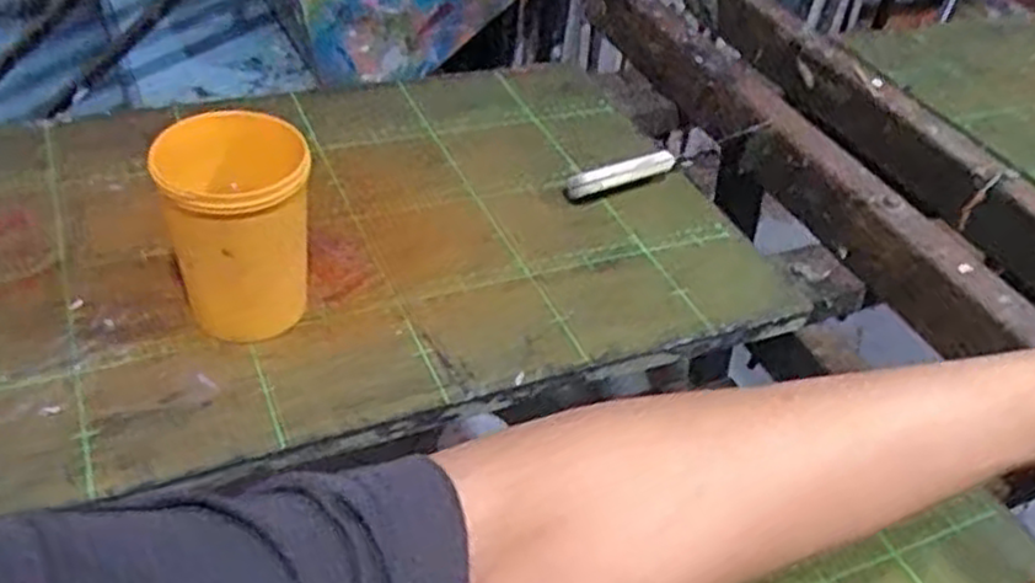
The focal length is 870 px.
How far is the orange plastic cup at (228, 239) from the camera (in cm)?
53.5
